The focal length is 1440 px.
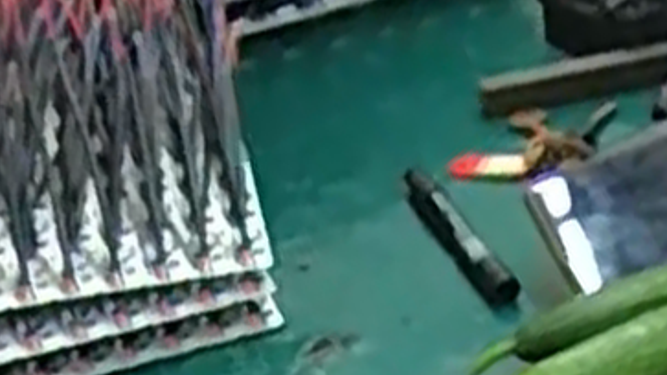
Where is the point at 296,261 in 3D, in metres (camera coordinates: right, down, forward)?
(-0.019, 0.038, 0.739)

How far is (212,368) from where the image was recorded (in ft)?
2.163

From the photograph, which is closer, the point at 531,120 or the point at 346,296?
the point at 346,296

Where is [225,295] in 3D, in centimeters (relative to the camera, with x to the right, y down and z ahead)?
(-5.0, 5.0, 67.8)

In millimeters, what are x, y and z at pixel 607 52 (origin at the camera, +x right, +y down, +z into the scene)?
(169, -84, 884)

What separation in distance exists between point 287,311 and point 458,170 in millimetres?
151

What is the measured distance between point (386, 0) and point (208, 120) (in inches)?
12.45

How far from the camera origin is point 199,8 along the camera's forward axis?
86.5 cm

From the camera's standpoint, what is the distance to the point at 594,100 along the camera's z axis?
0.846 meters

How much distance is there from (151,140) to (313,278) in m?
0.117

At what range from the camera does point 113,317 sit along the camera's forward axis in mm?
663

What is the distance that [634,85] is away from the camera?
2.778ft

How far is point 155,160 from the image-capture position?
762mm

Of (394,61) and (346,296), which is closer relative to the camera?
(346,296)

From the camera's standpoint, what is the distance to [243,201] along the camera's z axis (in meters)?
0.720

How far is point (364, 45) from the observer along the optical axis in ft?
3.456

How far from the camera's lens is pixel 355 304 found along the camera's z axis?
695mm

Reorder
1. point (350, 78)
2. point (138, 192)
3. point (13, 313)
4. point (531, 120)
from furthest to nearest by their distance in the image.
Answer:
point (350, 78) > point (531, 120) > point (138, 192) > point (13, 313)

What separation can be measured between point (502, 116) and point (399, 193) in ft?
0.378

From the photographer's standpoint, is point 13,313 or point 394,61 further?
point 394,61

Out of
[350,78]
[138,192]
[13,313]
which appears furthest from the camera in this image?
[350,78]

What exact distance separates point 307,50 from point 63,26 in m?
0.245

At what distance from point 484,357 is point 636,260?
9.5cm
